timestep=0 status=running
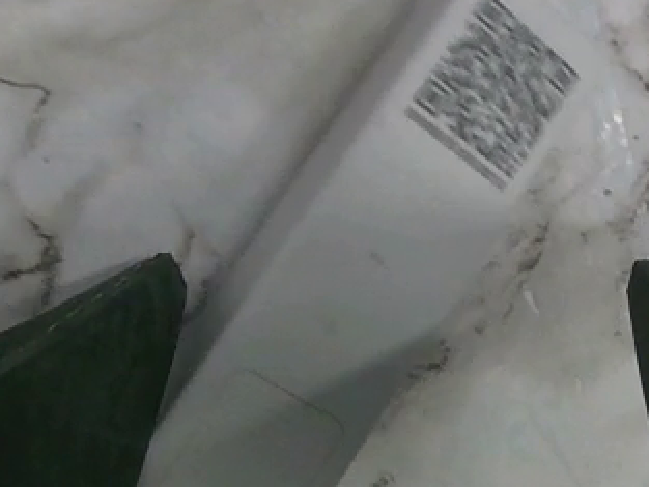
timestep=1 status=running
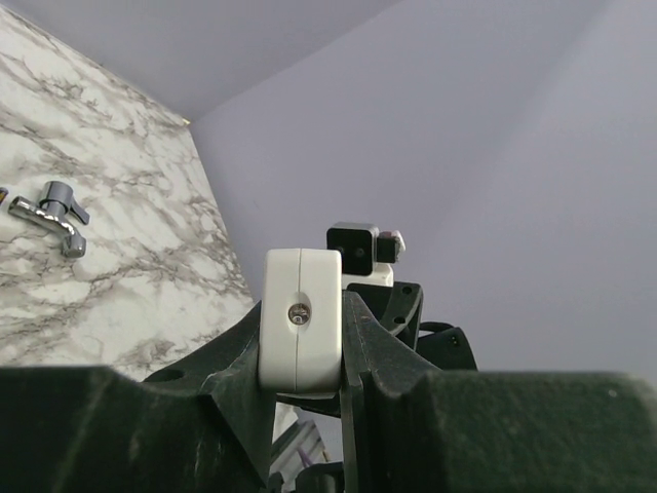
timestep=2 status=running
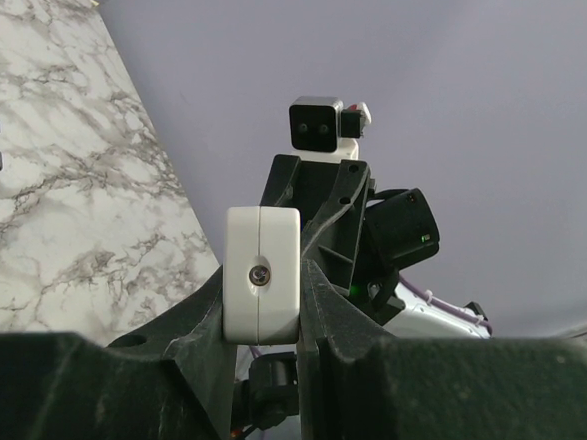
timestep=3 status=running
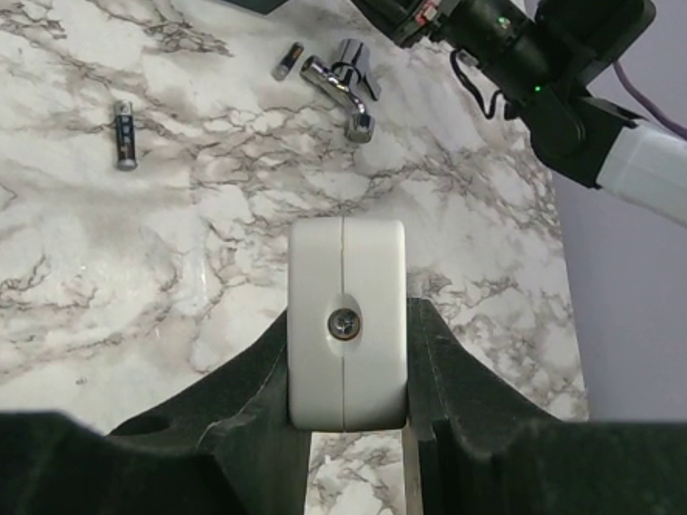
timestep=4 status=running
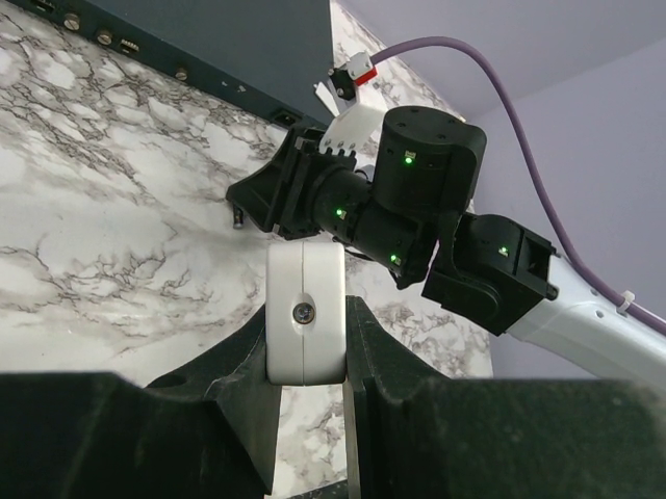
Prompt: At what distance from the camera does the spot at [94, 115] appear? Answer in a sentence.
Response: The estimated depth of the spot at [94, 115] from the camera is 0.337 m.

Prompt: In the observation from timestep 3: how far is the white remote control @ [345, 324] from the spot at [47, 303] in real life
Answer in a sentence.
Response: Measured point to point, the spot at [47, 303] and the white remote control @ [345, 324] are 0.275 m apart.

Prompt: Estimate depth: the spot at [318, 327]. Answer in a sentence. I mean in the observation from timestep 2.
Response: The spot at [318, 327] is at a depth of 0.085 m.

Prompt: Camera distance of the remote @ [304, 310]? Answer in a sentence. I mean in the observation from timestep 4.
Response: From where the picture was taken, the remote @ [304, 310] is about 0.094 m away.

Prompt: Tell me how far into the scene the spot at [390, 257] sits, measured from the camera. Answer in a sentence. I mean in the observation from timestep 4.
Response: The distance between the lens and the spot at [390, 257] is 0.314 m.

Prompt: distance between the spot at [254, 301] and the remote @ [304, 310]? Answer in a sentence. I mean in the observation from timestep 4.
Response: The estimated distance from the remote @ [304, 310] to the spot at [254, 301] is 0.341 m.

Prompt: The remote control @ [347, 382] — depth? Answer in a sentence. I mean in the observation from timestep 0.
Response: The estimated depth of the remote control @ [347, 382] from the camera is 0.153 m.

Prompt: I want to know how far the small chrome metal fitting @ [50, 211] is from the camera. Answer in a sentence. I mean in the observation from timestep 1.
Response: The small chrome metal fitting @ [50, 211] sits 0.437 m from the camera.

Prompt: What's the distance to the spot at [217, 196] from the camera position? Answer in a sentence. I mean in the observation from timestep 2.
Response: Judging by eye, the spot at [217, 196] is 0.840 m from the camera.

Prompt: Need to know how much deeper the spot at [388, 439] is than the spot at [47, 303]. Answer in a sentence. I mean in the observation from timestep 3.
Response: Taking the spot at [47, 303] as the reference, the spot at [388, 439] is farther away by 0.174 m.

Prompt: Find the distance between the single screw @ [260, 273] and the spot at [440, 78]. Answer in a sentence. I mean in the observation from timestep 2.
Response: A string stretched from the single screw @ [260, 273] to the spot at [440, 78] would measure 0.742 m.

